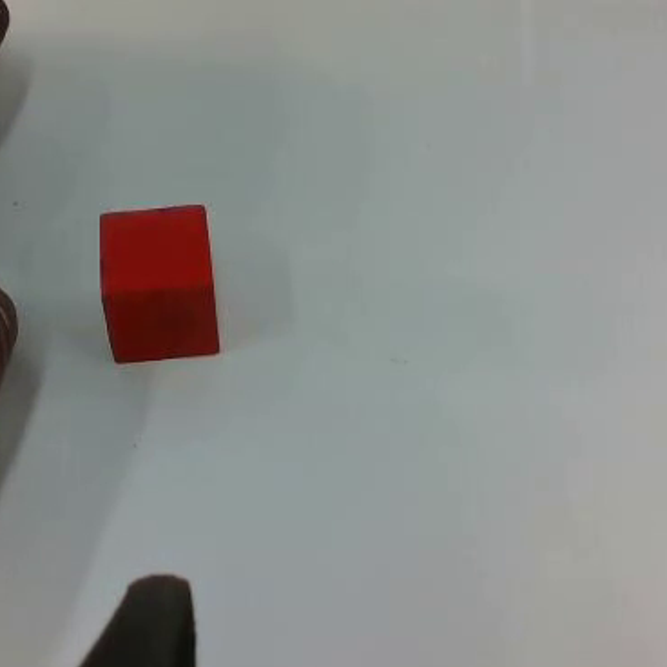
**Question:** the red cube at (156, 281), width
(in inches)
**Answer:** Approx. 1.8 inches

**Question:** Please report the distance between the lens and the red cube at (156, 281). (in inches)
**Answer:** Approx. 18.2 inches

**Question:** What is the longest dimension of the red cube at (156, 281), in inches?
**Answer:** Approx. 2.6 inches

